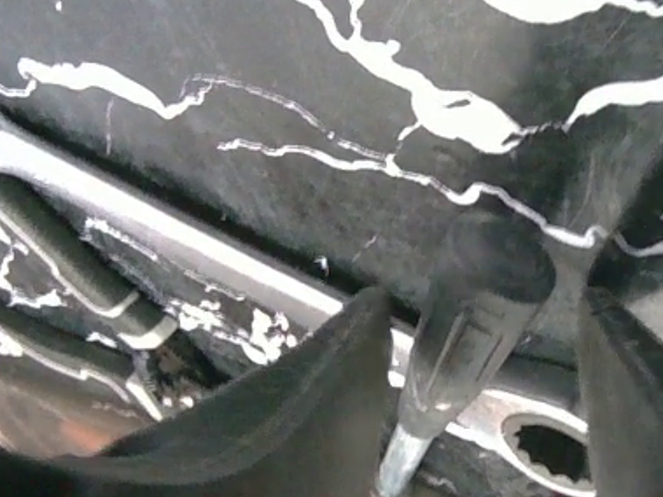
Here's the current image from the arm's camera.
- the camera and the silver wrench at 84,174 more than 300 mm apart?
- No
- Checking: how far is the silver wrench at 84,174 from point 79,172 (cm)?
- It comes to 0.2 cm.
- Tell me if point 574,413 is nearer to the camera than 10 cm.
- Yes
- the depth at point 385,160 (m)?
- Around 0.152 m.
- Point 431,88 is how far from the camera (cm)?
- 13.1 cm.
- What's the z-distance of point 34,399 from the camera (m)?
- It's about 0.431 m away.
